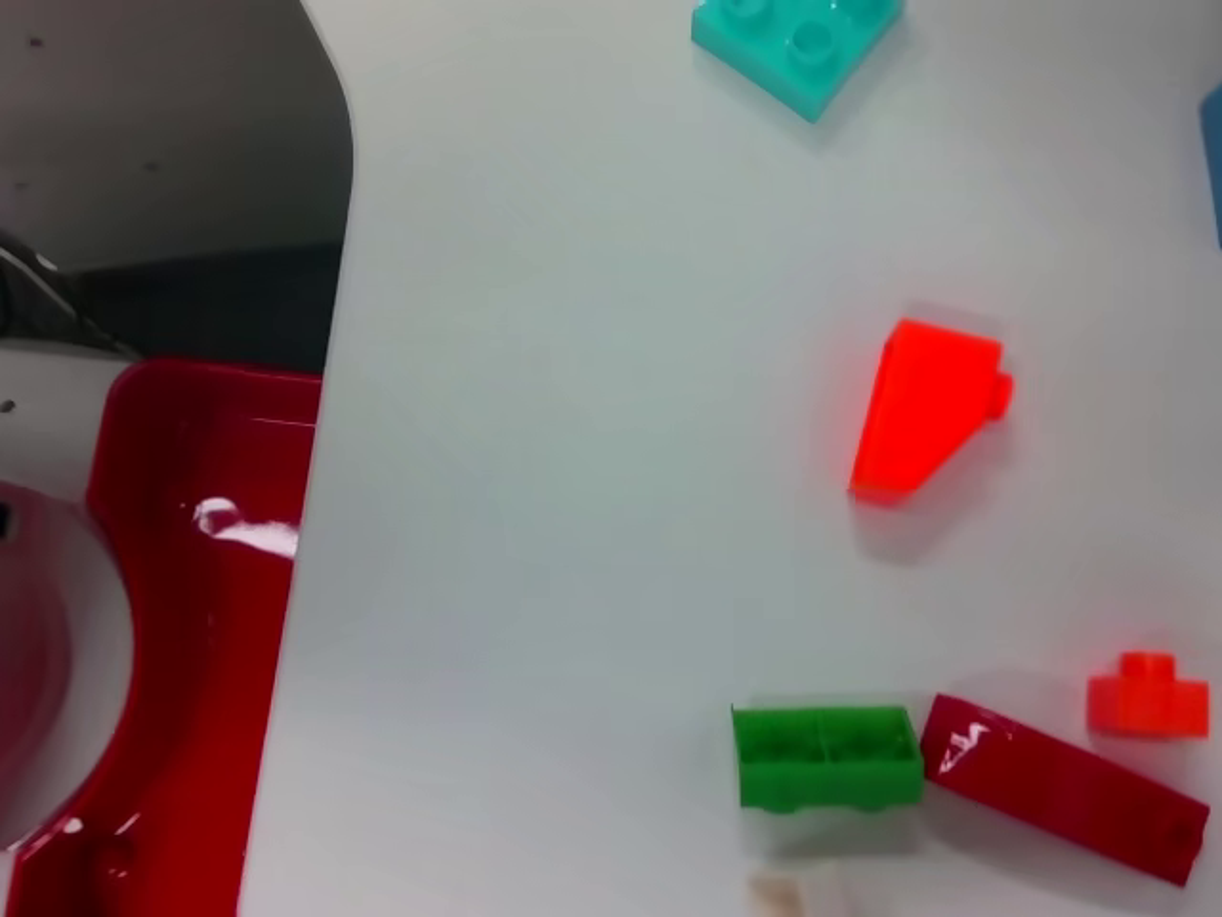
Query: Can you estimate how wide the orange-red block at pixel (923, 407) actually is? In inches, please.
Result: Approximately 0.8 in
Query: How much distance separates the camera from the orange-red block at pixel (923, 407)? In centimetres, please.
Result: Approximately 20.7 cm
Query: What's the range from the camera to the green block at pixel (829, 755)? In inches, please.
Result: Approximately 7.8 in
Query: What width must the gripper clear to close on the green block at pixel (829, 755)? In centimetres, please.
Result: Approximately 1.7 cm
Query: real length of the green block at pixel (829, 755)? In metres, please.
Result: Approximately 0.031 m
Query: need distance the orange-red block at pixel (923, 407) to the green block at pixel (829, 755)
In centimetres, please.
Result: Approximately 6.3 cm
